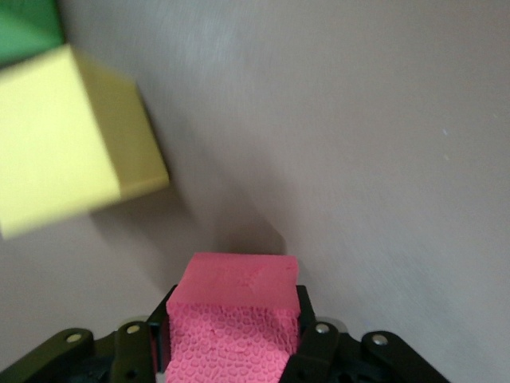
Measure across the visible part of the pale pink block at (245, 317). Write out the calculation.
Physical span ~ 5.3 cm
Edges: (170, 317), (297, 317)
Span in the image = 297 - 170 = 127 px
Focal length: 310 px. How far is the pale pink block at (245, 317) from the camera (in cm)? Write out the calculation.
Distance from the camera = focal length * physical span / span in the image = 310 * 5.3 / 127 = 12.9 cm
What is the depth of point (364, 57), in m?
0.17
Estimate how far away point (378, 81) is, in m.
0.18
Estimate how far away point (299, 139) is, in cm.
18.4
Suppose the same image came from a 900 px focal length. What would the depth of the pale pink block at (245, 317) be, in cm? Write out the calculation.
Distance from the camera = focal length * physical span / span in the image = 900 * 5.3 / 127 = 37.6 cm
